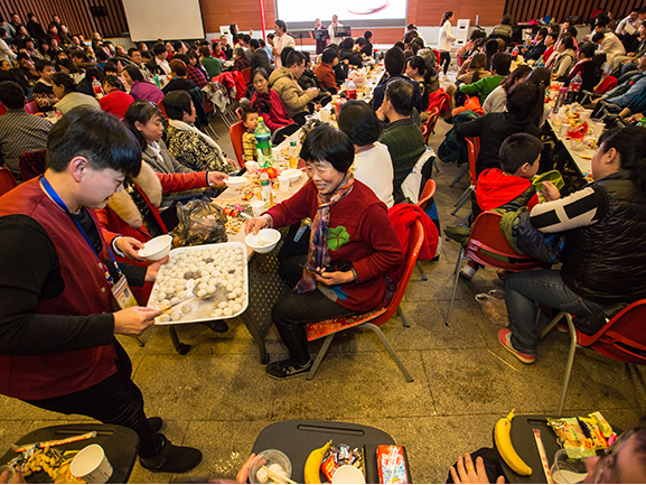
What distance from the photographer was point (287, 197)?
245 cm

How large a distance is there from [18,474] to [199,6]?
1829 centimetres

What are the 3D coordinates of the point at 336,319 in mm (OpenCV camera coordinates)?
(78, 449, 1915)

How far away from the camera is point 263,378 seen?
218 centimetres

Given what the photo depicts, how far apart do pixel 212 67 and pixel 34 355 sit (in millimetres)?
8112

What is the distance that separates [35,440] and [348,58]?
359 inches

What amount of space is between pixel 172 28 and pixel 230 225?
56.3ft

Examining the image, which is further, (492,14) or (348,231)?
(492,14)

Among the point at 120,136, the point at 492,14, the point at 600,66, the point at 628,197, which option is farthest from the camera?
the point at 492,14

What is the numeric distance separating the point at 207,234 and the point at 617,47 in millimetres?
10304

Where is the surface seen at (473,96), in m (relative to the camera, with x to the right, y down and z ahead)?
(2.20, -2.14, 4.81)

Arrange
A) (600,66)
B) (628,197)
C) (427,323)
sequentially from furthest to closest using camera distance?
(600,66) > (427,323) > (628,197)

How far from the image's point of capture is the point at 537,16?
13.4m

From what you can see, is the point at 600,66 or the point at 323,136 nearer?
the point at 323,136

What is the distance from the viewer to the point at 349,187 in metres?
1.68

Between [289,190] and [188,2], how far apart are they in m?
16.7

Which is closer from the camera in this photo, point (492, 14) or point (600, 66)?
point (600, 66)

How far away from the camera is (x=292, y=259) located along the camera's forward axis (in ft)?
7.66

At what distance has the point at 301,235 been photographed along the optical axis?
241 cm

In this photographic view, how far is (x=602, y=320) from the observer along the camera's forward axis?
1.63 metres

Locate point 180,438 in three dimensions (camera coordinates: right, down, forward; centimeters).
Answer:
(-81, 112, 188)

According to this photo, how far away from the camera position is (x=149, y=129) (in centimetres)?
237

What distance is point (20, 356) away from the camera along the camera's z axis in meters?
1.11
